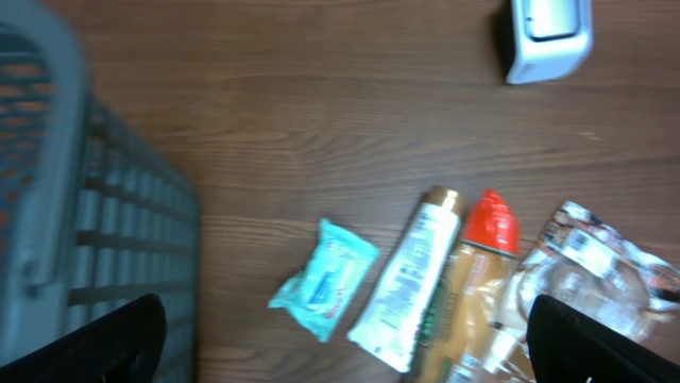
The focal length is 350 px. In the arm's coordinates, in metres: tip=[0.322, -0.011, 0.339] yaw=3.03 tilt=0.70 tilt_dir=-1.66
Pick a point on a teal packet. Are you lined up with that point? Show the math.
Teal packet: pixel (315, 294)
Spot straight below the gripper: (343, 286)
Gap right in the image ≈ -0.033 m
Gap up in the image ≈ -0.009 m
Image right, in the arm's axes = (cos(yaw), sin(yaw)) = (cos(3.03), sin(3.03)) = (-0.994, 0.111)
Image up, in the arm's axes = (-sin(yaw), cos(yaw)) = (-0.111, -0.994)
Move = gap right × image right + gap up × image up = -0.033 × (-0.994, 0.111) + (-0.009) × (-0.111, -0.994) = (0.034, 0.005) m
Target = tip + move = (0.322, -0.011) + (0.034, 0.005) = (0.356, -0.006) m
Distance to move = √(0.034² + 0.005²) = 0.034 m
Lined up (within 0.02 m)? 0.034 ≥ 0.02, so no
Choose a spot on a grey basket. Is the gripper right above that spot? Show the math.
Grey basket: pixel (100, 212)
Spot straight below the gripper: (343, 286)
Gap right in the image ≈ -0.163 m
Gap up in the image ≈ 0.050 m
Image right, in the arm's axes = (cos(yaw), sin(yaw)) = (cos(3.03), sin(3.03)) = (-0.994, 0.111)
Image up, in the arm's axes = (-sin(yaw), cos(yaw)) = (-0.111, -0.994)
Move = gap right × image right + gap up × image up = -0.163 × (-0.994, 0.111) + 0.050 × (-0.111, -0.994) = (0.156, -0.068) m
Target = tip + move = (0.322, -0.011) + (0.156, -0.068) = (0.478, -0.079) m
Distance to move = √(0.156² + (-0.068)²) = 0.170 m
Lined up (within 0.02 m)? 0.170 ≥ 0.02, so no
